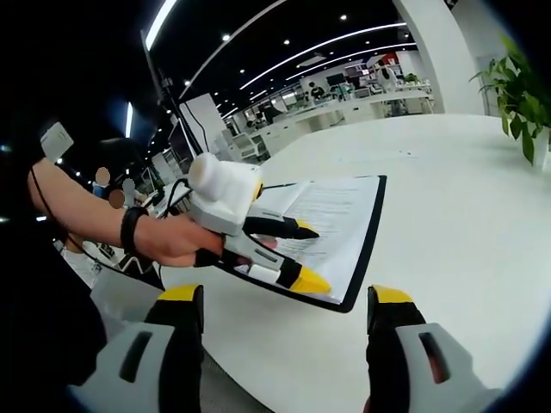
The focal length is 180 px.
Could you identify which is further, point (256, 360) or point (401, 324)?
point (256, 360)

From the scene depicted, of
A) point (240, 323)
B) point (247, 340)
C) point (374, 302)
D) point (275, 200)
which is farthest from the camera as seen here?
point (275, 200)

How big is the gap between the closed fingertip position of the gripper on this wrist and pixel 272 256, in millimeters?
71

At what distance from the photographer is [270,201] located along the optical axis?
1.634ft

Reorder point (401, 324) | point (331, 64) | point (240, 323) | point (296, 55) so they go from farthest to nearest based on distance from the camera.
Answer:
point (331, 64), point (296, 55), point (240, 323), point (401, 324)

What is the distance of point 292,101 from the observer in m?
5.181

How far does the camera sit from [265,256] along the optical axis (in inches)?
7.49

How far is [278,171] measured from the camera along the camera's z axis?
70.8cm

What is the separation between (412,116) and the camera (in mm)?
688

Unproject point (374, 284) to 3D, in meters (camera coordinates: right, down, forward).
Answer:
(0.113, 0.091, 0.190)

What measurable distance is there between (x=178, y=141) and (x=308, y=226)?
67.0 cm

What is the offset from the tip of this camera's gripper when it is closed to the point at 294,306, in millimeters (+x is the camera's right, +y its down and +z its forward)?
(11, 65, 90)

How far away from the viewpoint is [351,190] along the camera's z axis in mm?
371

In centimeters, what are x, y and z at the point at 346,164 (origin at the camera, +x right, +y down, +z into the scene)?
(18.9, -13.6, 50.7)

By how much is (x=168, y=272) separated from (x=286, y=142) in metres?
2.647

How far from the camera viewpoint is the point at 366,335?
0.144 m

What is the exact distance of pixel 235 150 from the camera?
3497 mm

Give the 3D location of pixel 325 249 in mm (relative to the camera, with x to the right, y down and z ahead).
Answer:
(63, 58, 264)

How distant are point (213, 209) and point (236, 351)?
18.7cm

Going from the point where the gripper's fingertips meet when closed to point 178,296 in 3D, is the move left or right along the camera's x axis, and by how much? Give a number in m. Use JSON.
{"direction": "left", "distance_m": 0.057}

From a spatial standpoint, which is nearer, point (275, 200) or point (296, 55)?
point (275, 200)

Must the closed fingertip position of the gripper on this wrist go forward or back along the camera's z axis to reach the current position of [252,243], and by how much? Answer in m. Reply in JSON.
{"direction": "forward", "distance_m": 0.072}

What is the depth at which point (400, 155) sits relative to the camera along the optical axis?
41.7 cm

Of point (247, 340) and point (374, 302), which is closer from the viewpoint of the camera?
point (374, 302)

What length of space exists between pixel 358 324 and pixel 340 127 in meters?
1.053

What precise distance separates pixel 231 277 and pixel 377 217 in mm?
282

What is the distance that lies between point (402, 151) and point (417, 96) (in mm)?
1978
